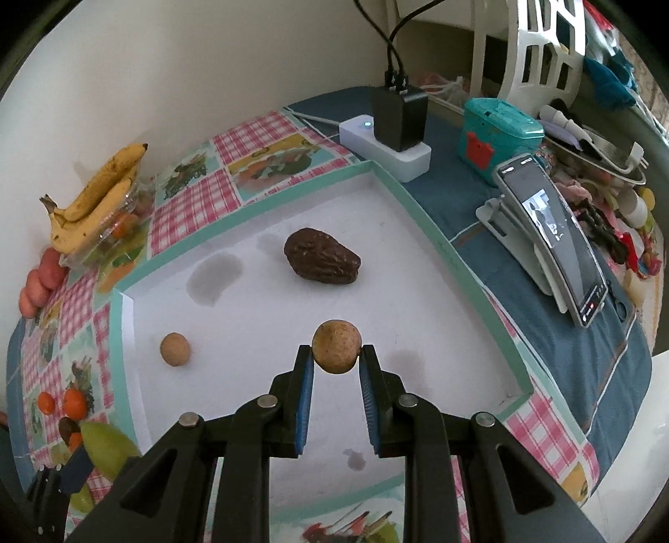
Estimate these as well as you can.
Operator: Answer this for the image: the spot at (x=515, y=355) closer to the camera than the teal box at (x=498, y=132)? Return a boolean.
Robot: true
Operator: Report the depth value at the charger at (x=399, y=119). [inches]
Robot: 7.6 inches
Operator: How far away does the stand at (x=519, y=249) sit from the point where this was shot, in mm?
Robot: 187 millimetres
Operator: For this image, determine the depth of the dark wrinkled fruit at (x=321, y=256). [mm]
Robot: 174 millimetres
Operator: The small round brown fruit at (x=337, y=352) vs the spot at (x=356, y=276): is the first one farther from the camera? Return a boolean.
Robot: false
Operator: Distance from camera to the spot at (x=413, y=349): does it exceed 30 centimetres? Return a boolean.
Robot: false
